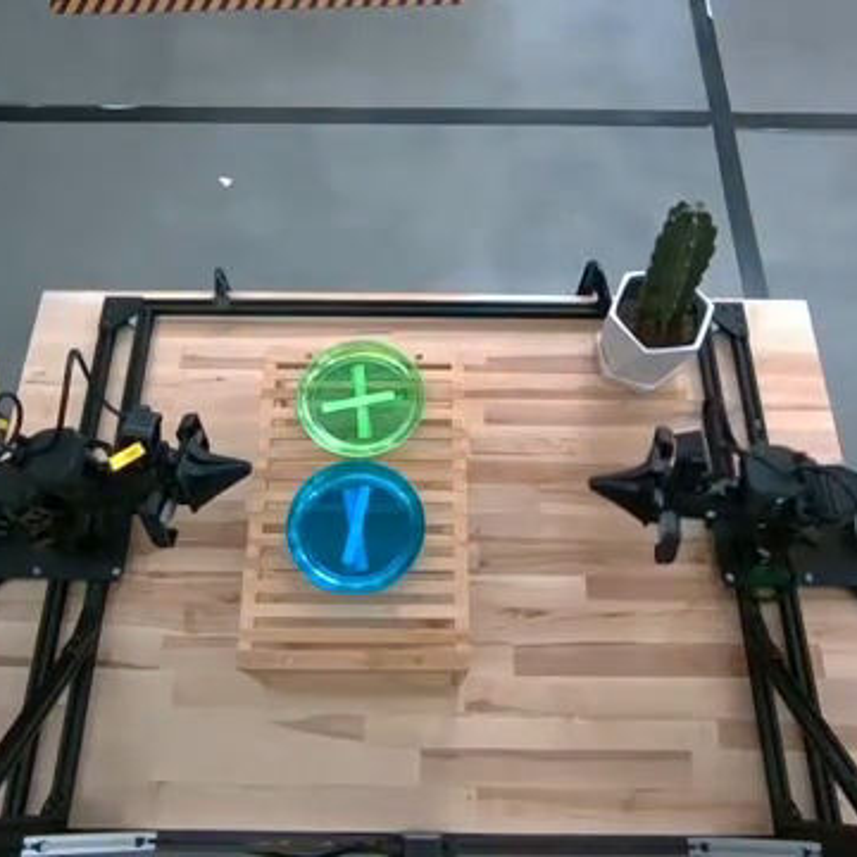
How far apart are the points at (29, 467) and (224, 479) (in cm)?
19.7
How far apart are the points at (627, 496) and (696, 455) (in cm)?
10.2
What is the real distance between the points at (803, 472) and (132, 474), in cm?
71.2
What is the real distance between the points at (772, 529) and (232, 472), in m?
0.639
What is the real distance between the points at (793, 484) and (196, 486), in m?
0.639
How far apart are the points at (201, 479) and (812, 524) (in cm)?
67.9
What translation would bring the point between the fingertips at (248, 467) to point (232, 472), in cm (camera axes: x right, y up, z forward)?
-1.7, -0.5, -0.8
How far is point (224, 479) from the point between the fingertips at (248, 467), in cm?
2.9
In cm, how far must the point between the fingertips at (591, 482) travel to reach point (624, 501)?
4.4
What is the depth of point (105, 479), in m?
0.839
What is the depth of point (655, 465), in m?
0.900
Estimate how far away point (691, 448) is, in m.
0.835
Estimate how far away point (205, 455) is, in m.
0.858
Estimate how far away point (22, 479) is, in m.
0.854
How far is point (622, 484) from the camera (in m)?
0.891
